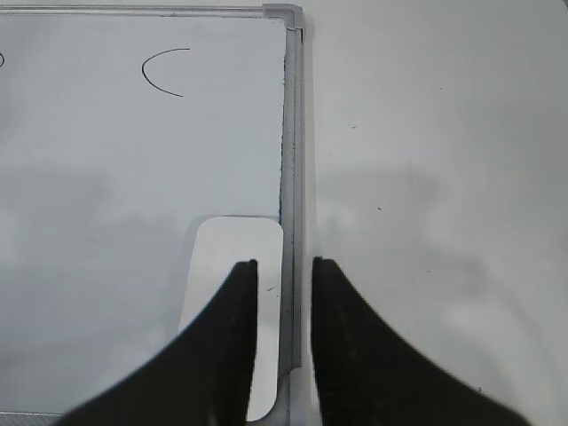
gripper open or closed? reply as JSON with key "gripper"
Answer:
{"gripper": "open"}
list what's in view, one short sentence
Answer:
A framed whiteboard with a dark curved line on it, a white rounded rectangular object, a plain white surface and two black gripper fingers.
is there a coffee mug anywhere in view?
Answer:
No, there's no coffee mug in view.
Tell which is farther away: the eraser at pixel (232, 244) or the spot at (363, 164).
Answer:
The spot at (363, 164)
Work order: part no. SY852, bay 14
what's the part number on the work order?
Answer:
SY852
